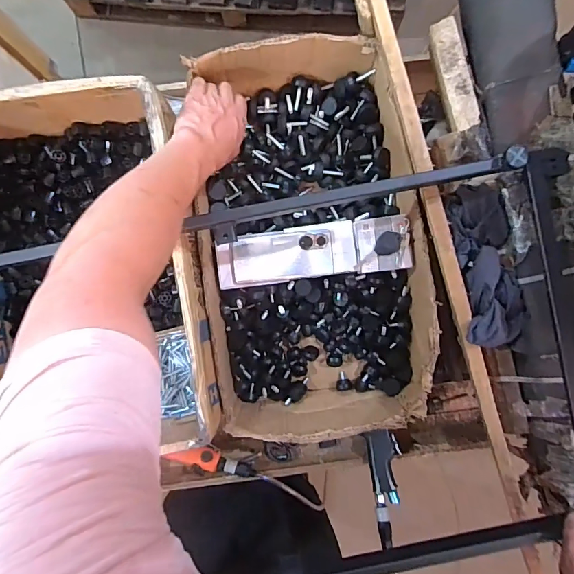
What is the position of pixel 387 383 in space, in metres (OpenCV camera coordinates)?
(0.170, 0.163, 0.691)

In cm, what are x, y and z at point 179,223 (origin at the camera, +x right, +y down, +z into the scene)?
(-11.3, -6.7, 42.8)

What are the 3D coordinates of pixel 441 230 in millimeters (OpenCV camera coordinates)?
(213, -78, 563)

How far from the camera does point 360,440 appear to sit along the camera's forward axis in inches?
30.53

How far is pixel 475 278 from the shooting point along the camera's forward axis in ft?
1.829

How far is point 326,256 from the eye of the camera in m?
0.652

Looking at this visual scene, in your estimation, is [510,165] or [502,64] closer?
[510,165]

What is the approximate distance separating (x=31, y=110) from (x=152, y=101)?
18.6 cm

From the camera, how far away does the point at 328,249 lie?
65.2 centimetres

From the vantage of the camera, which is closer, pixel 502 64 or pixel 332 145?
pixel 502 64

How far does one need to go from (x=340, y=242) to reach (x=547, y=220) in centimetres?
28.3

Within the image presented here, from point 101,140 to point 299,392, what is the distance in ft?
1.746

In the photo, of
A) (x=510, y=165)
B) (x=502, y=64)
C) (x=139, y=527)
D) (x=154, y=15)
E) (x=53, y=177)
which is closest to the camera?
(x=139, y=527)

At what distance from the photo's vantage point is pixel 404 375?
0.687 metres

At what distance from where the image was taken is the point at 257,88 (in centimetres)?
69.4

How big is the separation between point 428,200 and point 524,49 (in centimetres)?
23.4

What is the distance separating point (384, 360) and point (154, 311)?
0.395m

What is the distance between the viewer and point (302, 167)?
706mm

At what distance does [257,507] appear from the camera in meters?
0.766

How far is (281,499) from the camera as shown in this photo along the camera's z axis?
80.7 cm

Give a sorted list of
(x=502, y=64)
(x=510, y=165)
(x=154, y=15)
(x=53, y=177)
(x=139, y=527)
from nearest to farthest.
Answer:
(x=139, y=527) < (x=510, y=165) < (x=502, y=64) < (x=53, y=177) < (x=154, y=15)

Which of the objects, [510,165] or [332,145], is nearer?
[510,165]

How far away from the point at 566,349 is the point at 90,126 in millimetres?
759
